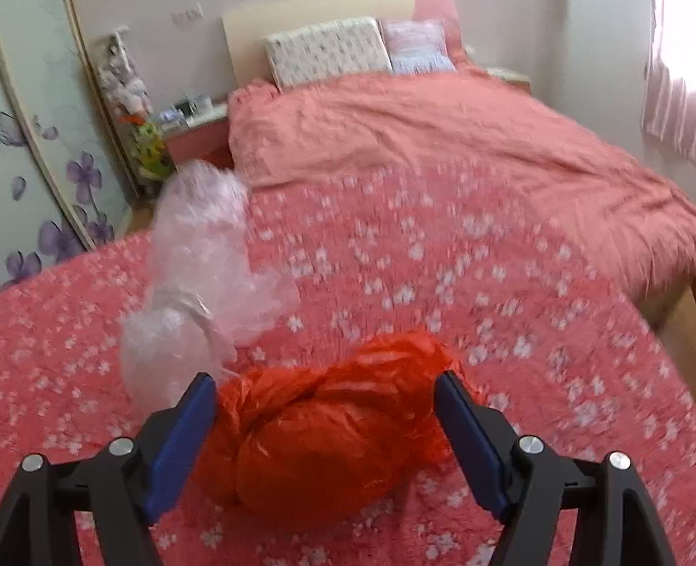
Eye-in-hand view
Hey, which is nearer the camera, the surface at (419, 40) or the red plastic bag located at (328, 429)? The red plastic bag located at (328, 429).
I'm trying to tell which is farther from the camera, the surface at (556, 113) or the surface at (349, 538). The surface at (556, 113).
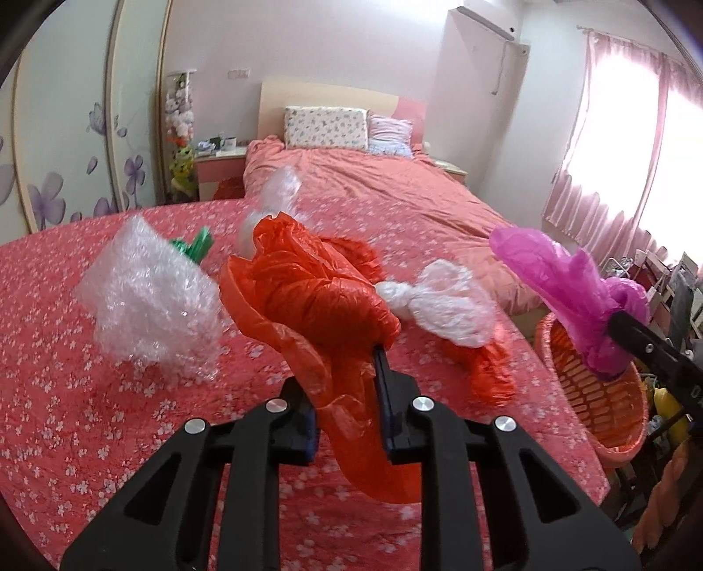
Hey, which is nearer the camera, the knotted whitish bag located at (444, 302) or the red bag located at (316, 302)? The red bag.
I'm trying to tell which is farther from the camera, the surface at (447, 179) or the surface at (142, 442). The surface at (447, 179).
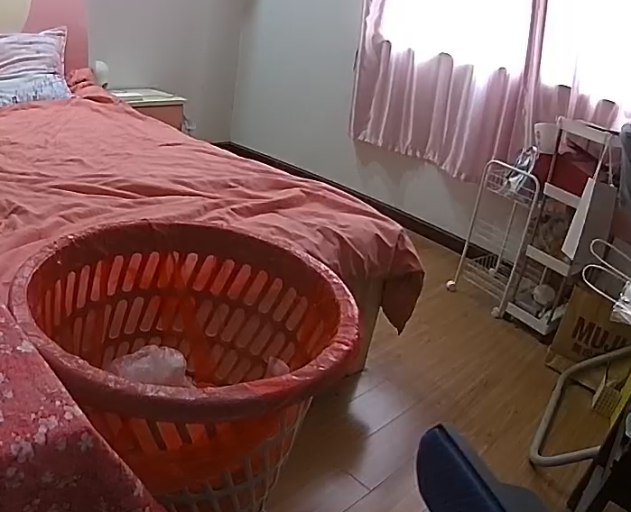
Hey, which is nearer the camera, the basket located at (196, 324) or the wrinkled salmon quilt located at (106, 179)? The basket.
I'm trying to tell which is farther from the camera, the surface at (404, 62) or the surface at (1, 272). The surface at (404, 62).
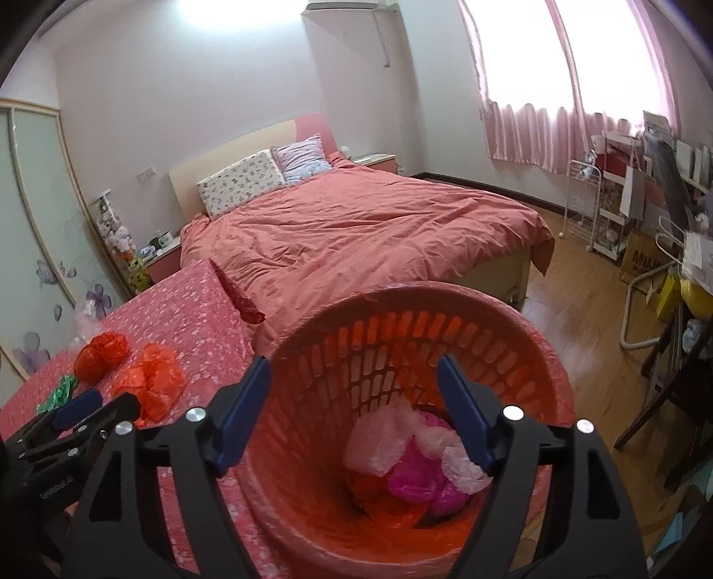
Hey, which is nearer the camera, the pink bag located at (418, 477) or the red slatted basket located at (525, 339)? The red slatted basket.
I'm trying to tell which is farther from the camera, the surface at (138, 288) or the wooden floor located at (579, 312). The surface at (138, 288).
